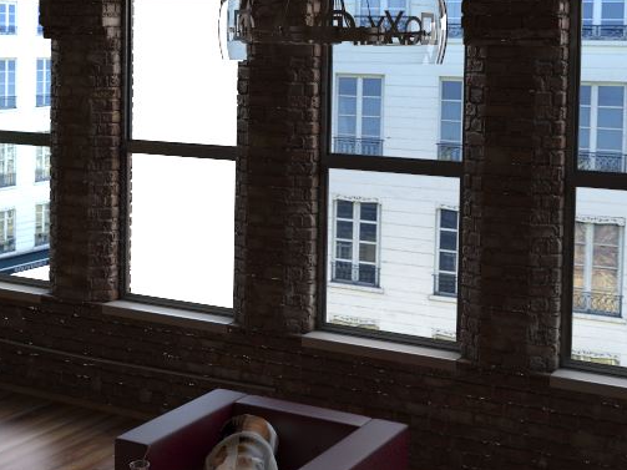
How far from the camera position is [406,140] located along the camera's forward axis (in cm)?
627

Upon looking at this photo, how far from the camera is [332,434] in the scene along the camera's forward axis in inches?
212

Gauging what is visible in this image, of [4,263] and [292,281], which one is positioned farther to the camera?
[4,263]

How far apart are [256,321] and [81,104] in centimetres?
183

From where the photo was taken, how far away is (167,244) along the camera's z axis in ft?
23.4

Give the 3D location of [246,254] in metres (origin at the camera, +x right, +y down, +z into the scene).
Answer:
(-0.40, 0.11, 6.65)

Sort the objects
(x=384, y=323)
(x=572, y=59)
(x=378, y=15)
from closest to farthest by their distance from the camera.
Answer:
(x=378, y=15)
(x=572, y=59)
(x=384, y=323)

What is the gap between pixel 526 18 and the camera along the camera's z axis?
5.59m

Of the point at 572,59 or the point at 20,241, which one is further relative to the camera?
the point at 20,241

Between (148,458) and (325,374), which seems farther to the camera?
(325,374)

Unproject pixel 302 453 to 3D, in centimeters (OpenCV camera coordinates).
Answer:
(-5, 103, 544)

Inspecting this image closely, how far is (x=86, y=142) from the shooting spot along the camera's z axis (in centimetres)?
712

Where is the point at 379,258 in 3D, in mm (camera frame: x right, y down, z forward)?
(381, 132, 6432)

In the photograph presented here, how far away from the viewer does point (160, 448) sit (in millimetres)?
5122

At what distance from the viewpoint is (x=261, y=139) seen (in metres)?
6.50

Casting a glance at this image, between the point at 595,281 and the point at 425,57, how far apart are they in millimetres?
2625

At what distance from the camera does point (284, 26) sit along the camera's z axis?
348 centimetres

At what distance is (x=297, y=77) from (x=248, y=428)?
2.12 meters

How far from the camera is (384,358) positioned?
6306 millimetres

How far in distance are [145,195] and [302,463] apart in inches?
95.1

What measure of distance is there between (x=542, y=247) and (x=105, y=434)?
2.91 meters

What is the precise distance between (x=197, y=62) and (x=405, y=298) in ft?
6.44

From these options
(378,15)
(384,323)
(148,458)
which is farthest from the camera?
(384,323)
